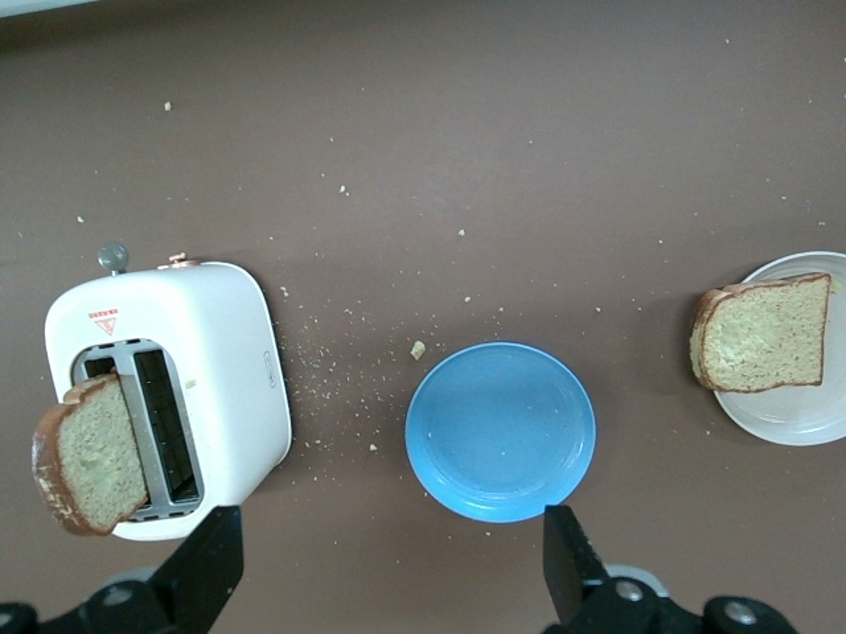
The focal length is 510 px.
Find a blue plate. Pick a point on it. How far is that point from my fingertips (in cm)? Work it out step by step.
Where the fingertips would meet: at (395, 516), depth ≈ 16.4 cm
Blue plate: at (500, 431), depth ≈ 55.2 cm
Forward = object depth − fingertip depth = 55.2 − 16.4 = 38.8 cm
Right of the fingertips ≈ 8.9 cm
Down from the fingertips ≈ 5.5 cm
Straight-line distance = √(forward² + right² + down²) = √(38.8² + 8.9² + 5.5²) = 40.2 cm
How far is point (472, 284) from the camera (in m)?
0.536
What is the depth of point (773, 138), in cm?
49.9
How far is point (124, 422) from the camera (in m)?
0.405
